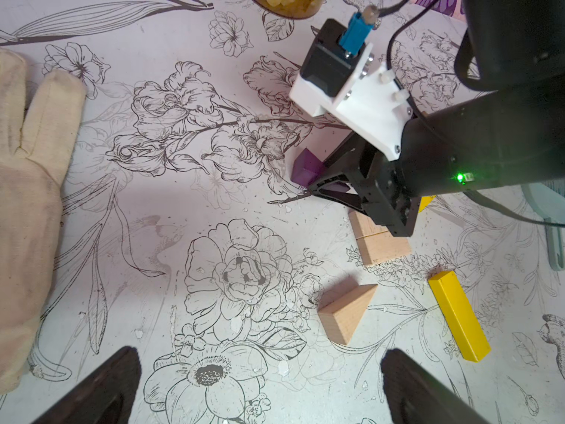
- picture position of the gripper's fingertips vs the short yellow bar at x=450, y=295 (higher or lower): lower
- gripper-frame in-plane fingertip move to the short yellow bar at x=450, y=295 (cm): right by 21.8 / down by 11.5
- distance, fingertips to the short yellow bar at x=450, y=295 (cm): 29.4
